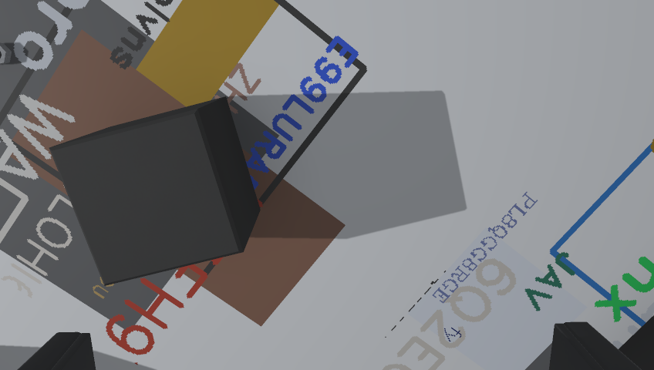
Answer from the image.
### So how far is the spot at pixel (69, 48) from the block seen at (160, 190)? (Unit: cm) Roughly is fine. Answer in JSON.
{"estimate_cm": 10}

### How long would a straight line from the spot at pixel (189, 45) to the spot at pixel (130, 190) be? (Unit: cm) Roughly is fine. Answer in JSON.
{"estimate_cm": 9}

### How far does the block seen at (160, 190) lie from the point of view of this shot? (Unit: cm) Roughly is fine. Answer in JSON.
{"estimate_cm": 21}

